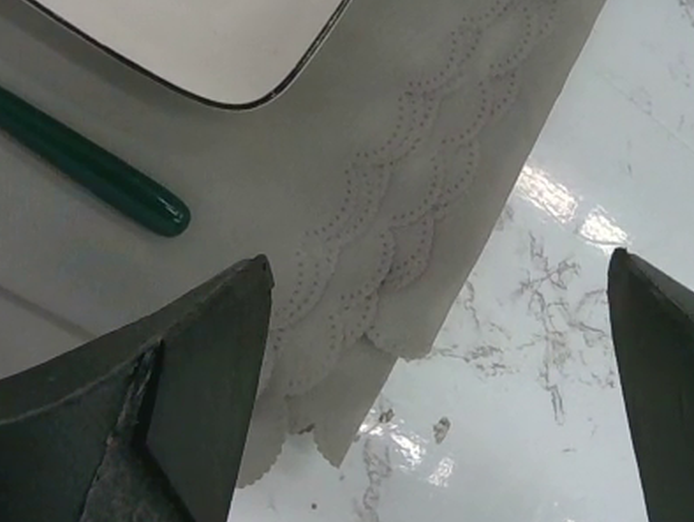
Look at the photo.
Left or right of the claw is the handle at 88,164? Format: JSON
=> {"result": "left"}
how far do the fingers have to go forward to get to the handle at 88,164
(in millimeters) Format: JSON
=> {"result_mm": 73}
